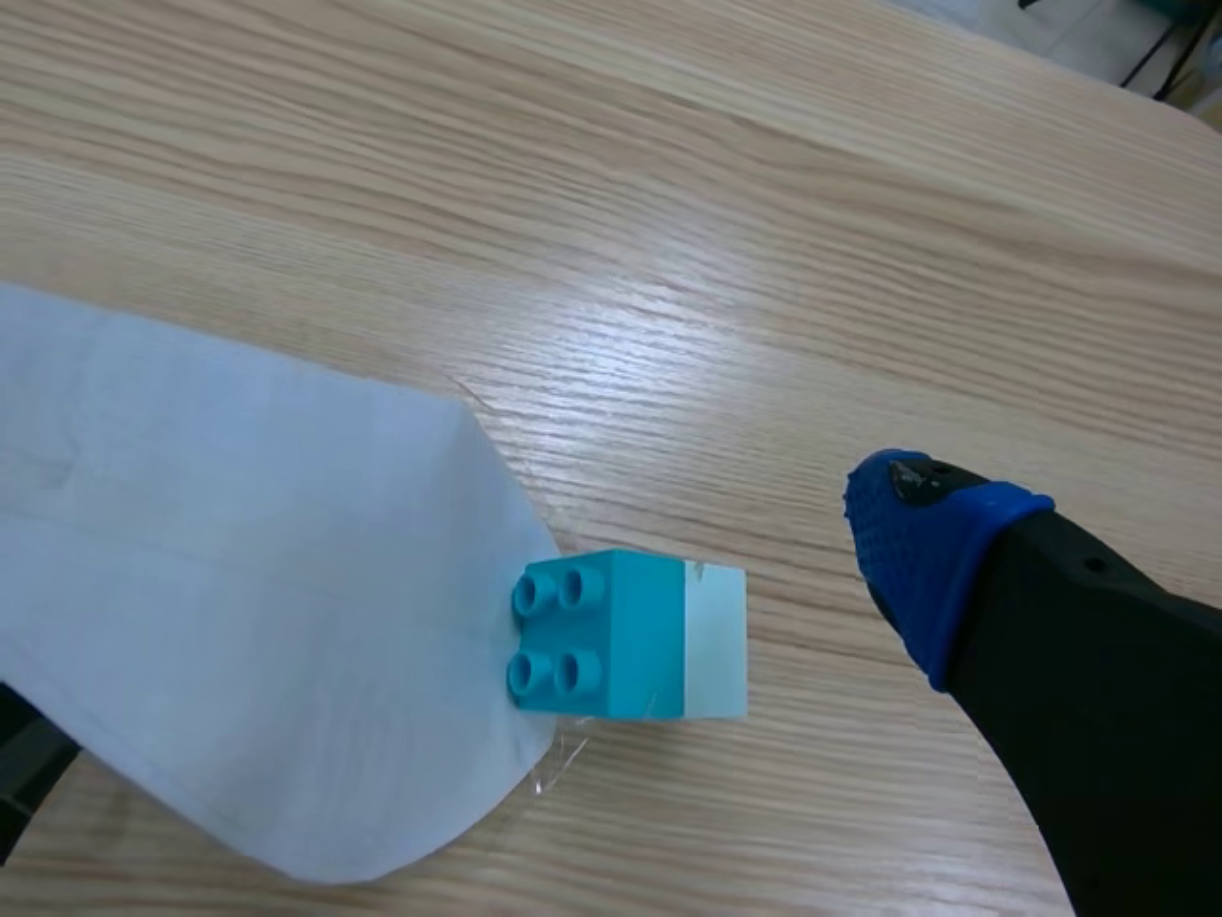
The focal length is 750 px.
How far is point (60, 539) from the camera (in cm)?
14.7
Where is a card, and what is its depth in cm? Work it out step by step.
Position in the image: (231, 575)
Edge pixels: (196, 824), (314, 366)
Size in pixels = sqrt((314 - 196)^2 + (824 - 366)^2) = 473 px
Actual size ≈ 10.1 cm
Distance from the camera = focal length * actual size / size in pixels = 750 * 10.1 / 473 = 16.0 cm
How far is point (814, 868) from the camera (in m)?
0.19
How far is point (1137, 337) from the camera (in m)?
0.27
